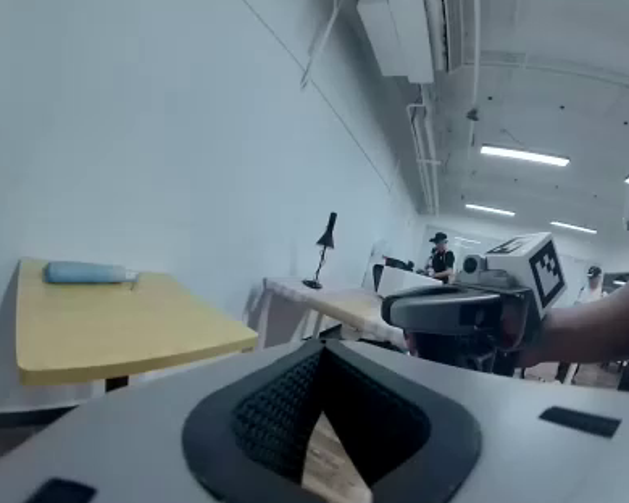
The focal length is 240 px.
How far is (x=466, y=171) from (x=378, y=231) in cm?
379.0

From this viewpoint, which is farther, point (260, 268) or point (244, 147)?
point (260, 268)

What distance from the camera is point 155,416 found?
60 mm

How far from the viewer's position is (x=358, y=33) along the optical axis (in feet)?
6.018

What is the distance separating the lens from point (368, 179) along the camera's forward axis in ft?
9.293

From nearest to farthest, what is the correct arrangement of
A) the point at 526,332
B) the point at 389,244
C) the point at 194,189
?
the point at 526,332
the point at 194,189
the point at 389,244

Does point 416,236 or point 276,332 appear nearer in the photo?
point 276,332

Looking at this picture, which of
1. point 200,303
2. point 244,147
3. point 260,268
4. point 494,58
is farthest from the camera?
point 494,58

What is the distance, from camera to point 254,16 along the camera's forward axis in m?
0.936

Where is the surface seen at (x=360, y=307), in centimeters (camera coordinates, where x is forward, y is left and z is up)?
(144.7, -27.3, -33.7)

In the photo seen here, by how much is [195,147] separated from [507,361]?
1.220 m

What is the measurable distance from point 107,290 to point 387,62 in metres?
2.650

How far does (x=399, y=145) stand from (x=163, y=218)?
381.4 centimetres

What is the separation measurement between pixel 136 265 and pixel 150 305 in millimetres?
351

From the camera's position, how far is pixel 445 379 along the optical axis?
75 millimetres

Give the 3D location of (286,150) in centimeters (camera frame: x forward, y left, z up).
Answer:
(149.8, 18.7, 65.7)

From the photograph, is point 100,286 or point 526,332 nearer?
point 526,332

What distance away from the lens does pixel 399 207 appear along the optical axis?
4.461 meters

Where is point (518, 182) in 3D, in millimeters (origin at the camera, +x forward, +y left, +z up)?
(4900, -5148, 1585)

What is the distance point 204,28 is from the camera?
0.772 meters

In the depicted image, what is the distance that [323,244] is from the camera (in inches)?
65.47

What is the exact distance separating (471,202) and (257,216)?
6.035 m

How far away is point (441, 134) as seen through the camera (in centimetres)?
418.2
